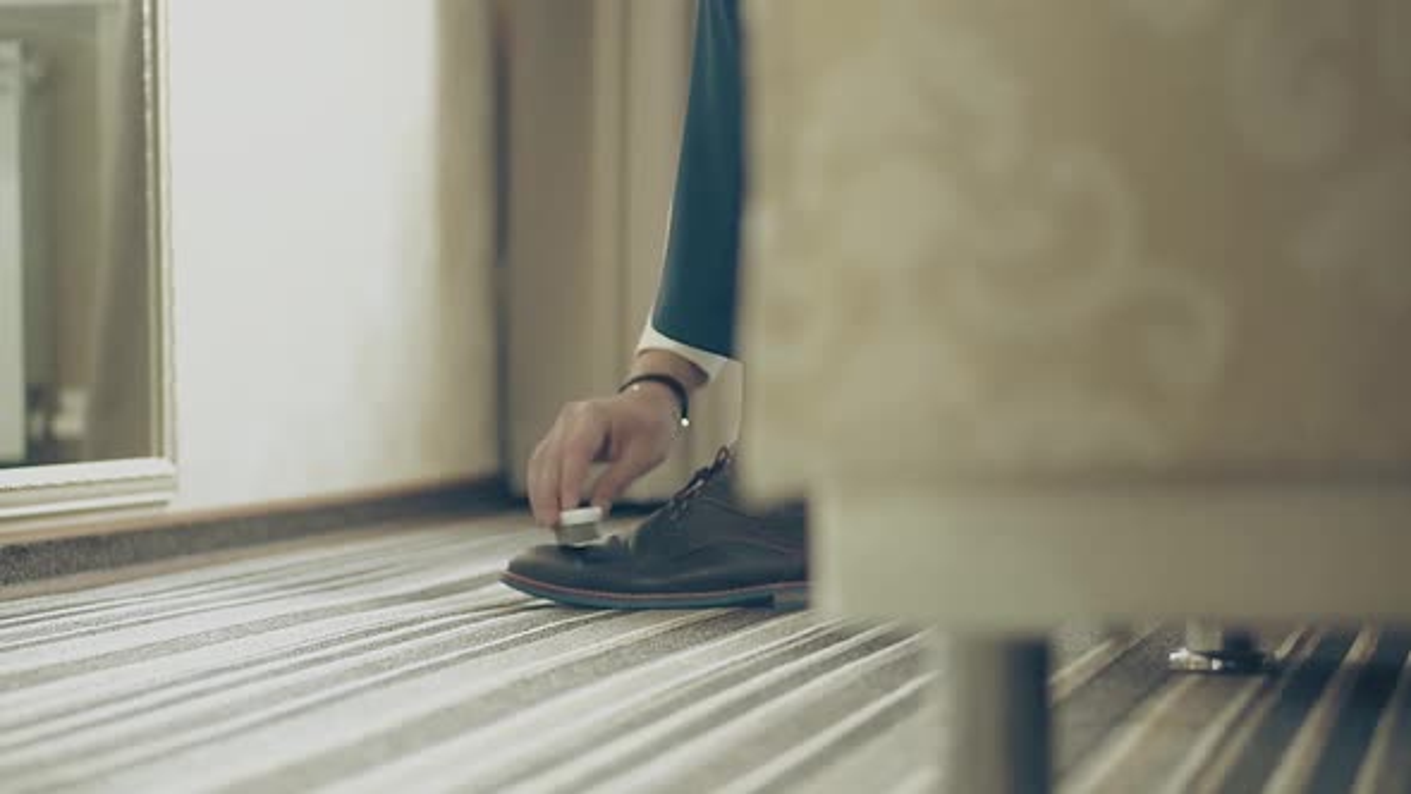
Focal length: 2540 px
[request] What depth would a depth sensor at the camera report for the spot at (1103,340)? Answer in a sentence.
[reply] From the viewpoint of this photo, the spot at (1103,340) is 108.8 cm away.
[request] I want to know how far the black leather shoe is from the camera. Answer in a sentence.
[reply] The distance between the camera and the black leather shoe comes out to 187.9 cm.
[request] Of the white shirt cuff and the spot at (1371,522), which is a longer way from the camera? Answer in a sentence.
[reply] Comparing the spot at (1371,522) and the white shirt cuff, the more distant object is the white shirt cuff.
[request] How far is the shoe sole at (668,599) away from the white shirt cuff at (682,350)? Answer in a sentence.
[reply] The white shirt cuff at (682,350) lies at a distance from the shoe sole at (668,599) of about 18.5 cm.
[request] Has the shoe sole got more than 400 cm of space between it and the camera? Yes or no?
[reply] no
[request] Estimate depth: the spot at (1256,29). Answer in a sentence.
[reply] The camera sees the spot at (1256,29) at a depth of 108.9 cm.
[request] Distance of the spot at (1268,87) from the lens? Answer in a sentence.
[reply] In this image, the depth of the spot at (1268,87) is roughly 108.9 cm.
